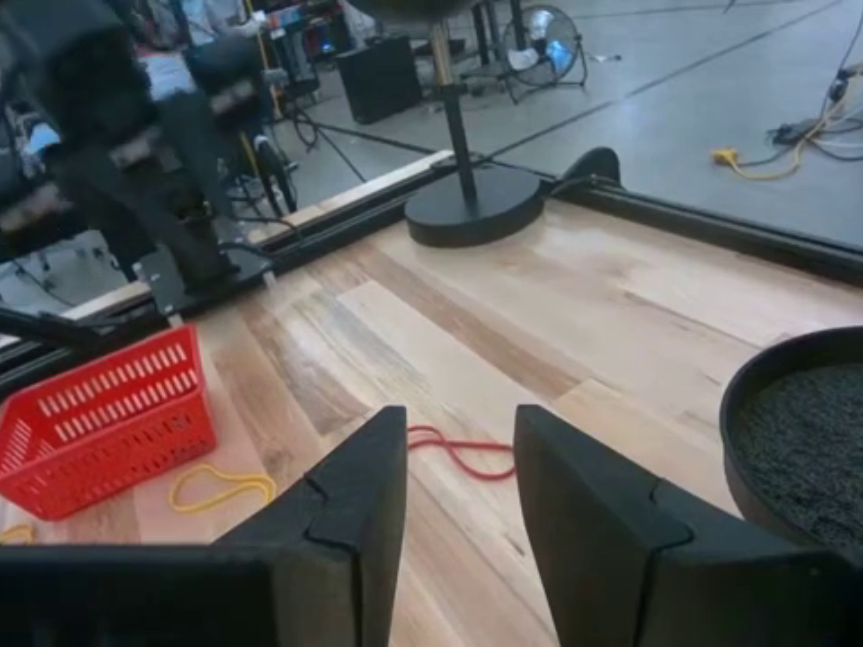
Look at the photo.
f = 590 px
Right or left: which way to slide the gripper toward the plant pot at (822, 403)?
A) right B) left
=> A) right
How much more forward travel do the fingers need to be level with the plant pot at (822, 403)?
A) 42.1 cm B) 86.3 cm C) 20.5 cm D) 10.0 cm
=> D) 10.0 cm
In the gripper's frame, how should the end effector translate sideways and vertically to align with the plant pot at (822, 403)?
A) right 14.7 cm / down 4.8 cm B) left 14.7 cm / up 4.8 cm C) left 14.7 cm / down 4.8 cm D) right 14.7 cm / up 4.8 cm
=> A) right 14.7 cm / down 4.8 cm
